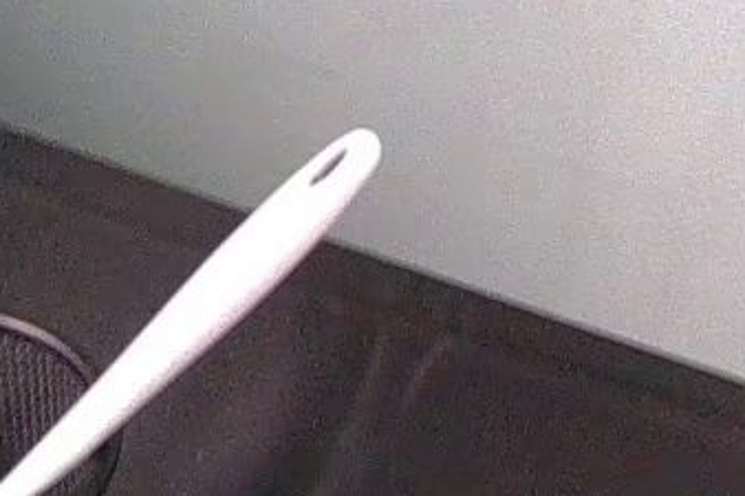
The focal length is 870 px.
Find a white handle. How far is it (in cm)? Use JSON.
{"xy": [261, 252], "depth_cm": 16.8}
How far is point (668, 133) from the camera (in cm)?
69.3
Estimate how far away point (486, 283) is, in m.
0.807
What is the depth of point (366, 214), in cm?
79.9
